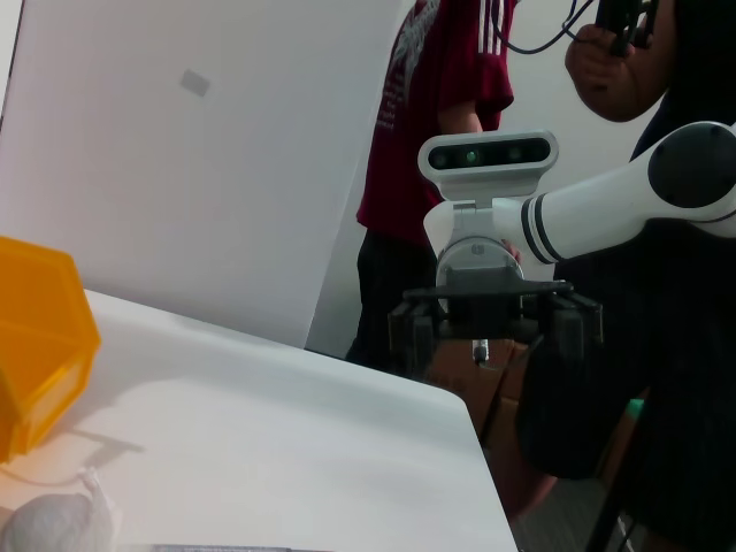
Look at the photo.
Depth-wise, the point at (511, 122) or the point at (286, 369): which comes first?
point at (286, 369)
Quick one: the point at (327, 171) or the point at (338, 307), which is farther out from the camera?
point at (338, 307)
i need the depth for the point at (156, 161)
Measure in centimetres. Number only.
83.6
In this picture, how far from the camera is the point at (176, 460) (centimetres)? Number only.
52.4
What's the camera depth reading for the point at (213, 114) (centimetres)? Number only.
82.8
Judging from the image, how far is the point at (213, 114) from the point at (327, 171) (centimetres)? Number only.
14.9
